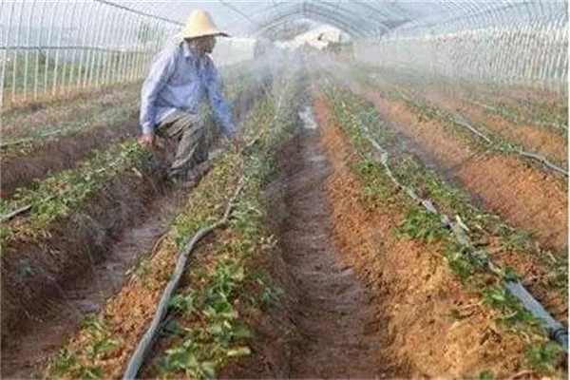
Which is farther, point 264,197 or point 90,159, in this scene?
point 90,159

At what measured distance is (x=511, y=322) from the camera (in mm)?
4910

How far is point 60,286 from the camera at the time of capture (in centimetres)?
724

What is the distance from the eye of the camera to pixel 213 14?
118 ft

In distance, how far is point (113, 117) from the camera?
51.3 ft

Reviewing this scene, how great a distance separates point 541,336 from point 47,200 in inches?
191

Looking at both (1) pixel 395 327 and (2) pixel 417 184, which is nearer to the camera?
(1) pixel 395 327

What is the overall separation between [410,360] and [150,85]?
18.4ft

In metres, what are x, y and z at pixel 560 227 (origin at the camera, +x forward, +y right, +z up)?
(8.65, 2.46, -0.33)

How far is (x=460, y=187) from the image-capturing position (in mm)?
11539

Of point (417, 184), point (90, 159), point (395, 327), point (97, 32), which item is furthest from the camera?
point (97, 32)

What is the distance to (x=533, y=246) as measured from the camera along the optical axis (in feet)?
23.1

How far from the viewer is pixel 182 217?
820cm

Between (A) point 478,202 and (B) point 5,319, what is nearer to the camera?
(B) point 5,319

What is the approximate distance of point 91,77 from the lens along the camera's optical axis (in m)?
22.2

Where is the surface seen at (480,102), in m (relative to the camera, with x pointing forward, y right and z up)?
(21.94, 4.41, 1.98)

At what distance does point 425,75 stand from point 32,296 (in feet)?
108

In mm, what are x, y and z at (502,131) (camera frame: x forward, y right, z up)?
(16000, 3575, 962)

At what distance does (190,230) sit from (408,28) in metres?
39.3

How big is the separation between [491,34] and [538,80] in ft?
17.9

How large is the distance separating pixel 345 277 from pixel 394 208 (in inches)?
41.2

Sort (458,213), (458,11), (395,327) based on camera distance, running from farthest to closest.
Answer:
(458,11) → (458,213) → (395,327)

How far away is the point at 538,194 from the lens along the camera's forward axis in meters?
9.81
